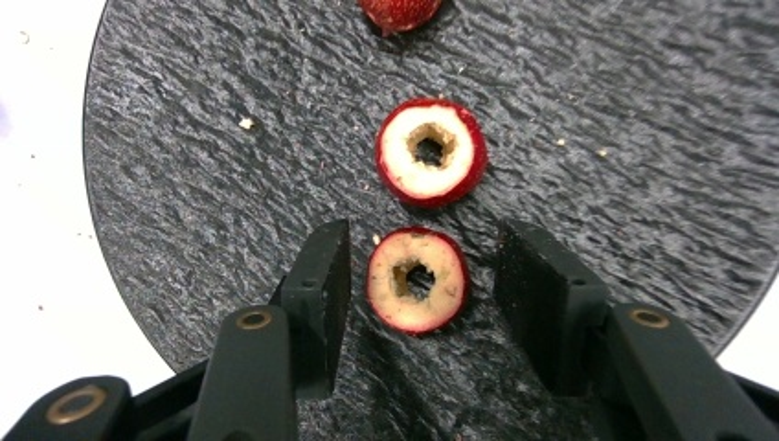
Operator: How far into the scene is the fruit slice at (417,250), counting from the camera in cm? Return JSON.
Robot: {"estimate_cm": 10.7}
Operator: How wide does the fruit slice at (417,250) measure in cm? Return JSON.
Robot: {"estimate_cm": 2.7}
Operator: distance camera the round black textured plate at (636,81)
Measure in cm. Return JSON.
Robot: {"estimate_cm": 11.0}
